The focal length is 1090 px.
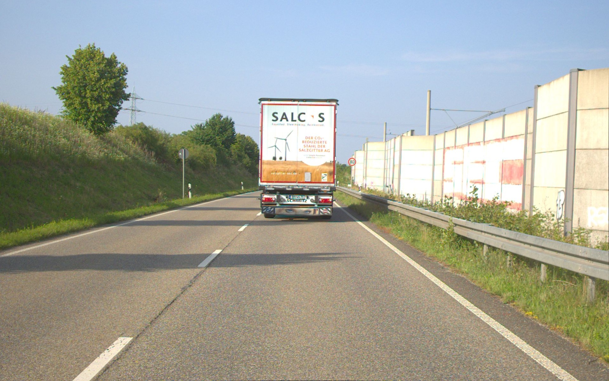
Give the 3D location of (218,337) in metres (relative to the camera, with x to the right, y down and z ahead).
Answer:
(-0.78, 1.39, 10.09)

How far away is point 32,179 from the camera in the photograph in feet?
128

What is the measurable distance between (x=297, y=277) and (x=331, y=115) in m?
19.2

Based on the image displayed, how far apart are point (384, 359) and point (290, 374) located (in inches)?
45.0

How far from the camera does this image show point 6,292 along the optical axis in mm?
13125

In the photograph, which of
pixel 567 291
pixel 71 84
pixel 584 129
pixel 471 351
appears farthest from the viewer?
pixel 71 84

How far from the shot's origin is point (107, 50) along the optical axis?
7287 centimetres

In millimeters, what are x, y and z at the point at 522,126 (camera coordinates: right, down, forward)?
(9321, -2527, 45970)

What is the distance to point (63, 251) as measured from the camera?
20.0 meters

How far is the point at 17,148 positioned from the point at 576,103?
22.8 meters

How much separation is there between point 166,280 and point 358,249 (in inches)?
318

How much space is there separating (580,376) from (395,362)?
59.2 inches

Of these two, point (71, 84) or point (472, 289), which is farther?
point (71, 84)

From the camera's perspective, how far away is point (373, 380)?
26.4ft

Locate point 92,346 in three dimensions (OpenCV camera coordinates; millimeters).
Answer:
(-1813, 1368, 9388)

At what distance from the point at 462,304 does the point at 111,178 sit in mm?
42725

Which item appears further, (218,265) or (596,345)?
(218,265)

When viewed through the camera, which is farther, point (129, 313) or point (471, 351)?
point (129, 313)

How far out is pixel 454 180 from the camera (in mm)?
66839

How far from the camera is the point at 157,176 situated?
69632 mm

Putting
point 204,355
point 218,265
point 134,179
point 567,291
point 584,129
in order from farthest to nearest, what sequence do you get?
point 134,179 > point 584,129 > point 218,265 > point 567,291 > point 204,355

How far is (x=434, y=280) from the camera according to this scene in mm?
16115

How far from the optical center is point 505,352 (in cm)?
953
